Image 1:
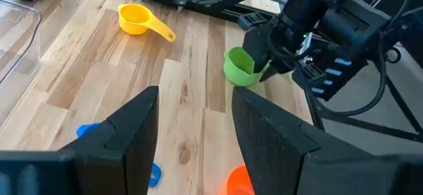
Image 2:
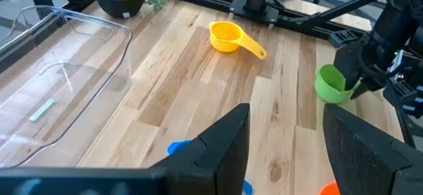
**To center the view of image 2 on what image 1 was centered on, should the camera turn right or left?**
right

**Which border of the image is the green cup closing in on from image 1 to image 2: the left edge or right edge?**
right edge

